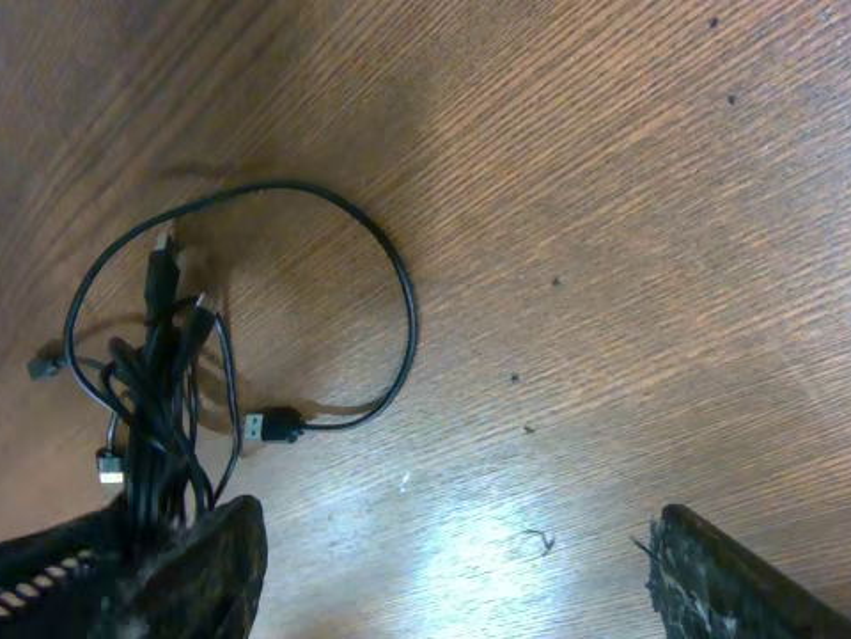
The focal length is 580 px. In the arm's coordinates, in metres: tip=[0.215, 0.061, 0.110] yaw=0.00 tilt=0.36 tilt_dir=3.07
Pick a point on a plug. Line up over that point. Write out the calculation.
Plug: pixel (275, 425)
Where the gripper would land: (590, 292)
Error right in the picture: about -0.140 m
Error up in the picture: about -0.085 m
Picture right, in the arm's axes = (cos(yaw), sin(yaw)) = (cos(0.00), sin(0.00)) = (1.000, 0.000)
Picture up, in the arm's axes = (-sin(yaw), cos(yaw)) = (0.000, 1.000)
Move = error right * picture right + error up * picture up = -0.140 * (1.000, 0.000) + (-0.085) * (0.000, 1.000) = (-0.140, -0.085) m
Goal = tip + move = (0.215, 0.061) + (-0.140, -0.085) = (0.075, -0.024) m
Length of the move = sqrt((-0.140)^2 + (-0.085)^2) = 0.164 m
Lined up before the move (within 0.02 m)? 0.164 >= 0.02, so no
